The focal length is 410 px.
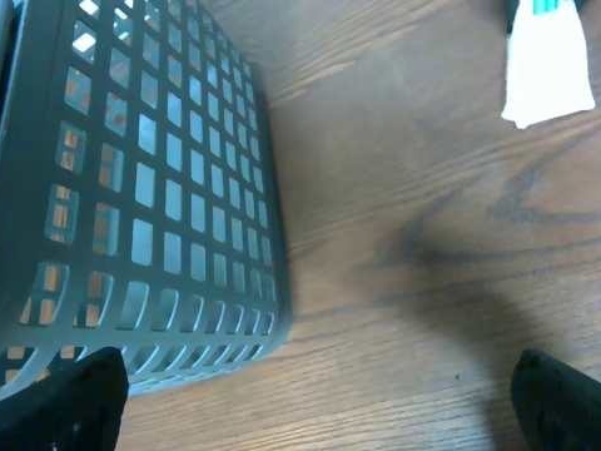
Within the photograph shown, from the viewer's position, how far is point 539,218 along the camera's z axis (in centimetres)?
29.4

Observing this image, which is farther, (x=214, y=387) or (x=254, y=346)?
(x=214, y=387)

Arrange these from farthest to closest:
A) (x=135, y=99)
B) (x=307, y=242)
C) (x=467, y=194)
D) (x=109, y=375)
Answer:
1. (x=307, y=242)
2. (x=467, y=194)
3. (x=135, y=99)
4. (x=109, y=375)

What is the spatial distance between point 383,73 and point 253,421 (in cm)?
35.9

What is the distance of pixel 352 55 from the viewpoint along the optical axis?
1.442 ft

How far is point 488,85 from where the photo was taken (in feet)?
1.137

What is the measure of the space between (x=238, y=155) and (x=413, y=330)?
0.208m

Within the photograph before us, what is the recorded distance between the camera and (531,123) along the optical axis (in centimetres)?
31.7

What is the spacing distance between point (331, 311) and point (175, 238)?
167mm

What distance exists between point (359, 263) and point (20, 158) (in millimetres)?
262

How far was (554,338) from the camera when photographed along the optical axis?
0.267m

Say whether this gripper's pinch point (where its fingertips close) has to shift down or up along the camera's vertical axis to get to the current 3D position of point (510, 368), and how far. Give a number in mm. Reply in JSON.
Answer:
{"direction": "down", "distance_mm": 66}

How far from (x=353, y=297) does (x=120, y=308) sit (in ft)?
0.672

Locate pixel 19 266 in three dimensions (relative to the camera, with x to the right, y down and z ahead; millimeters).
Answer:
(-107, 16, 158)

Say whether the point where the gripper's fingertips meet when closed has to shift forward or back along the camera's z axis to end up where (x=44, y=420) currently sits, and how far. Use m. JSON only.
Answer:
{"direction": "back", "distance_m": 0.021}

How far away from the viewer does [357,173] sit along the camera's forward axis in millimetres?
390

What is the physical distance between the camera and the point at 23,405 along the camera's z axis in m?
0.071

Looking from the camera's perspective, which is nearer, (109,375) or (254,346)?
(109,375)

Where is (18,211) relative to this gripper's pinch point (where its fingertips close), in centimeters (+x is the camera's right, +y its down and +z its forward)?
(-11.3, -3.9, 6.7)

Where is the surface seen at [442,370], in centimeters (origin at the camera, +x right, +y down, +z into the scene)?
(10.6, 10.8, 29.9)

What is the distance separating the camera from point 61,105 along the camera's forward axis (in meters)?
0.197

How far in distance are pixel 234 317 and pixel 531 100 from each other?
29.0cm

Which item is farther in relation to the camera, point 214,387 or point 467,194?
point 214,387

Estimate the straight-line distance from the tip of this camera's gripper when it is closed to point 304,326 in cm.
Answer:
28.2

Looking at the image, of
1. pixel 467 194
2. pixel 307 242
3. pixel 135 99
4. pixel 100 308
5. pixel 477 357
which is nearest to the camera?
pixel 100 308

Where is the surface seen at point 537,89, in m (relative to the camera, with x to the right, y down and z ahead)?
(0.194, -0.111, 0.323)

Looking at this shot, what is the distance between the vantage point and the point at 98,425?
9.2cm
